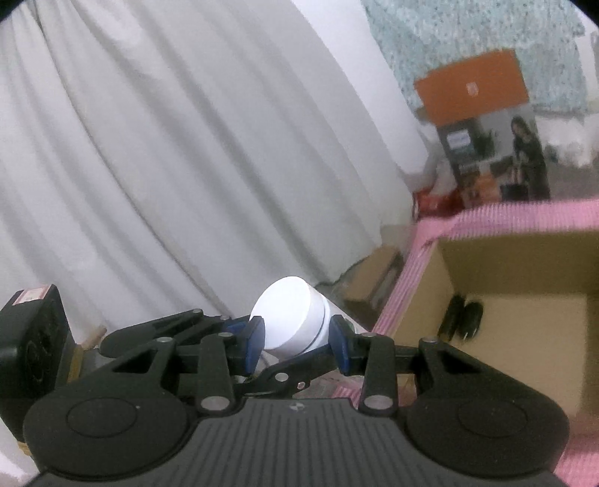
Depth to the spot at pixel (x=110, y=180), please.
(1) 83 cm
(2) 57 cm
1
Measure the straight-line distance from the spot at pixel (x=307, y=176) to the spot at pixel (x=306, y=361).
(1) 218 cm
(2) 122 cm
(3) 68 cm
2
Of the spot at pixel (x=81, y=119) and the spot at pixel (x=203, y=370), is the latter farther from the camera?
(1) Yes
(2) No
2
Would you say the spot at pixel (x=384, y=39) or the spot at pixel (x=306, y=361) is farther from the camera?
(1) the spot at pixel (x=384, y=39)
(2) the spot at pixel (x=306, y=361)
1
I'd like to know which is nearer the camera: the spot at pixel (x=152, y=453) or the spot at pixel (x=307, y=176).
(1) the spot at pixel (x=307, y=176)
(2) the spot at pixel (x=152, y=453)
2
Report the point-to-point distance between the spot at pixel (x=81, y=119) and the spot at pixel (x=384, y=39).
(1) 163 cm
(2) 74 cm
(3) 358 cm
1
